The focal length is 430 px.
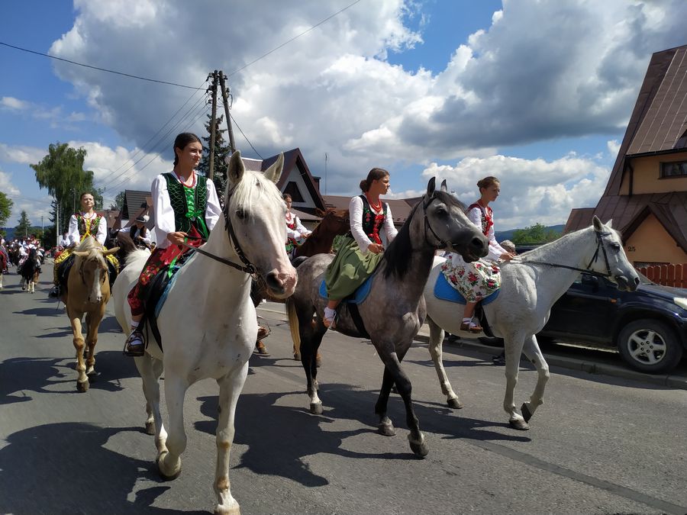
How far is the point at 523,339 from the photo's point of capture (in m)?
5.11

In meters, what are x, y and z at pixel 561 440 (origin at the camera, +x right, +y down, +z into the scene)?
(2.26, 1.90, 4.48)

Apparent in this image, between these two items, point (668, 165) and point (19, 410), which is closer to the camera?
point (19, 410)

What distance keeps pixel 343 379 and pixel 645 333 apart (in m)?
5.39

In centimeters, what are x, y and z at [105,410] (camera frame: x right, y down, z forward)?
(-269, 174, 489)

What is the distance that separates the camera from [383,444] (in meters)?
4.25

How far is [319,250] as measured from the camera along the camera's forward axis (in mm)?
7688

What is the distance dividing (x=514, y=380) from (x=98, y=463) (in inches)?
167

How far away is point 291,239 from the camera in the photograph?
26.7ft

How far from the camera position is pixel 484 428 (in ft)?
15.8

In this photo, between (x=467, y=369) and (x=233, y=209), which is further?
(x=467, y=369)

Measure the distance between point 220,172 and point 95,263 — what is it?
1182 inches

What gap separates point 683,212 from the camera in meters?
17.2

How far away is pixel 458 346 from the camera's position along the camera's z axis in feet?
33.0

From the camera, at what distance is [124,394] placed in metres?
5.48

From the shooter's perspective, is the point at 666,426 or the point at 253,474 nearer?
the point at 253,474

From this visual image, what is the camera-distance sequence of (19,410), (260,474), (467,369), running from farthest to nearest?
(467,369) > (19,410) > (260,474)

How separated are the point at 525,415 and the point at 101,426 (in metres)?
4.59

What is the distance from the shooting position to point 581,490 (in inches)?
135

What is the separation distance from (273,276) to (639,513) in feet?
10.4

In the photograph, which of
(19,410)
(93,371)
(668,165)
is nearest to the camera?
(19,410)

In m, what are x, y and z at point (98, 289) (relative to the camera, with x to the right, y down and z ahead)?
(-3.54, 0.46, 6.25)

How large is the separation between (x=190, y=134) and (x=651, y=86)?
2472cm
